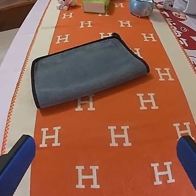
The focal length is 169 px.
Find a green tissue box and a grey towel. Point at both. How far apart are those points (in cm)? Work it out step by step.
Green tissue box: pixel (96, 1), depth ≈ 61.8 cm
Grey towel: pixel (87, 70), depth ≈ 44.1 cm
Difference in the image plane ≈ 30.9 cm
Depth difference = 61.8 - 44.1 = 17.7 cm
Straight-line distance = √(difference in the image plane² + depth difference²) = √(30.9² + 17.7²) = 35.6 cm
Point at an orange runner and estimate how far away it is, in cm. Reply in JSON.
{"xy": [119, 150], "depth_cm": 32.5}
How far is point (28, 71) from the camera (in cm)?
46.3
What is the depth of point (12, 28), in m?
1.98
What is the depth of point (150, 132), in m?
0.35
